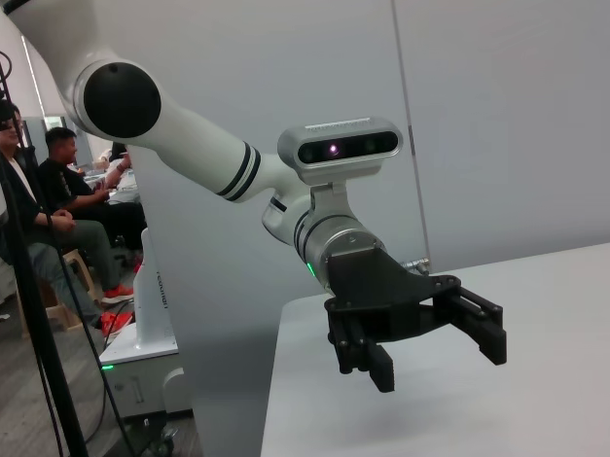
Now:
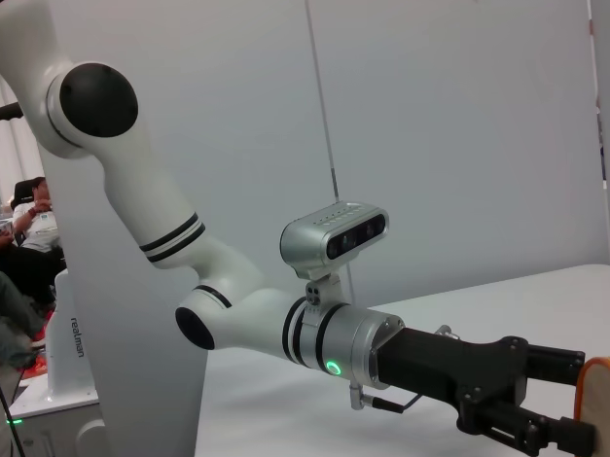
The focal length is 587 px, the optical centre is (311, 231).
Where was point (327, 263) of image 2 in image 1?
moved
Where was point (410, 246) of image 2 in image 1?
[491, 208]
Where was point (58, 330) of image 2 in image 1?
[145, 283]
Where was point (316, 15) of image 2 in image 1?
out of view
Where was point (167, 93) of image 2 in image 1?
[242, 51]
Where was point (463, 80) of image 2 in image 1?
[557, 27]
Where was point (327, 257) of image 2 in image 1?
moved
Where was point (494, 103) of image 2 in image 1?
[591, 52]
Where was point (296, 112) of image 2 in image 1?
[372, 66]
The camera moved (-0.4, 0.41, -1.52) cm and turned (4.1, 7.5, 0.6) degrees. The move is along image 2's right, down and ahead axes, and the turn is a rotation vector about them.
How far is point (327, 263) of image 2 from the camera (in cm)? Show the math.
In image 1: it moved, so can't triangulate
Depth by eye ≈ 46.1 cm
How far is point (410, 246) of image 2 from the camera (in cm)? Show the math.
In image 1: (491, 208)
Lens distortion: small
Corrected for the turn = (491, 208) rotated by (-4.1, -7.5, -0.6) degrees = (410, 249)
Shift in y = 249 - 246 = 3 px, too small to triangulate
Depth by eye ≈ 90.2 cm
